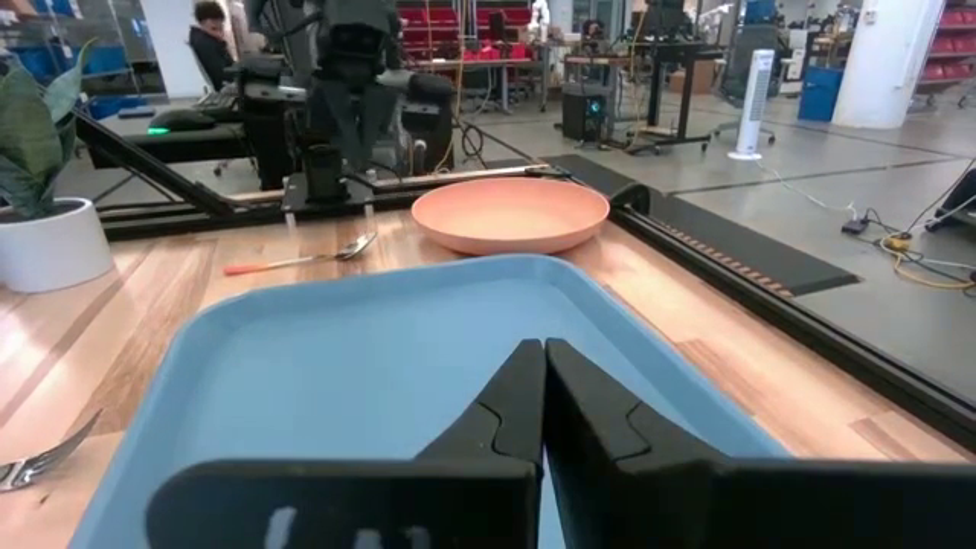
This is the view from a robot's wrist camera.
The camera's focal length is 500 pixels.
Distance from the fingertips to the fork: 33.6 centimeters.
